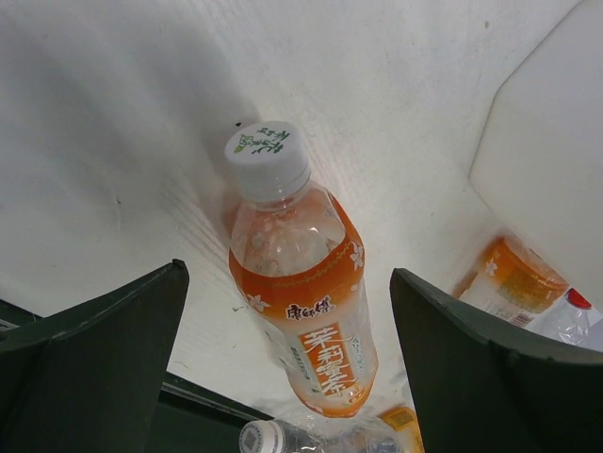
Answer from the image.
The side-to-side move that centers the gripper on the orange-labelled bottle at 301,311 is 0.6 cm right.
